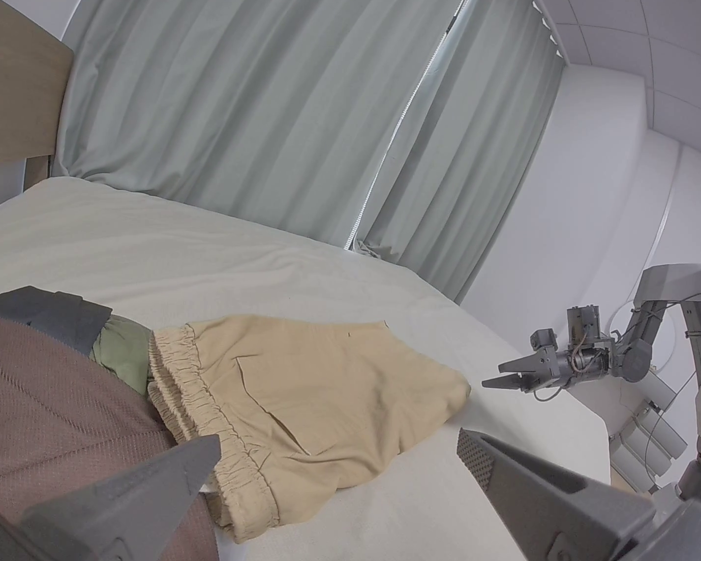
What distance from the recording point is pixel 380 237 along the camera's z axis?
152.5cm

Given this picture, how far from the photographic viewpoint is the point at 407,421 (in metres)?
0.277

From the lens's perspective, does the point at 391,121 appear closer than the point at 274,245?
No

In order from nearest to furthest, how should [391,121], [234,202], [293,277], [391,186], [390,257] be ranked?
[293,277], [234,202], [391,121], [391,186], [390,257]

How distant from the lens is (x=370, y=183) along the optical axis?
1.331m

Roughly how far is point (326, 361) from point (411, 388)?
0.140m

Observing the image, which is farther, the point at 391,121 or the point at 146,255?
the point at 391,121

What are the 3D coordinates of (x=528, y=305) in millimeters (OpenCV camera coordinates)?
(1475, 172, 1867)

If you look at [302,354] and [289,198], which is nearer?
[302,354]

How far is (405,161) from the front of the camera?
4.462ft

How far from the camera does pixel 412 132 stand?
127.5 centimetres

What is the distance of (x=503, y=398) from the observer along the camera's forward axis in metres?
0.512

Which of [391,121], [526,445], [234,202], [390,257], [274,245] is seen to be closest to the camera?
[526,445]

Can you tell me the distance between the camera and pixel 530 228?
6.194ft

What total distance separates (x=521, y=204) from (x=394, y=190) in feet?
4.310

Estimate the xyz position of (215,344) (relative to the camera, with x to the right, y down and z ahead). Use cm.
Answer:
(-11.3, 5.2, 19.2)

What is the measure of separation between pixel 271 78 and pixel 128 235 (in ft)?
2.790

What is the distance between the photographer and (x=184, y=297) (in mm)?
350

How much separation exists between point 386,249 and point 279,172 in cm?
80.2

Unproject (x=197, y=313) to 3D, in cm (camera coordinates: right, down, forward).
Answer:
(-22.3, 4.5, 33.3)

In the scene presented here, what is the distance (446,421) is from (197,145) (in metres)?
1.168

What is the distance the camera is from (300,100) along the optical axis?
37.91 inches

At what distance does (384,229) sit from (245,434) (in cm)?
144.6
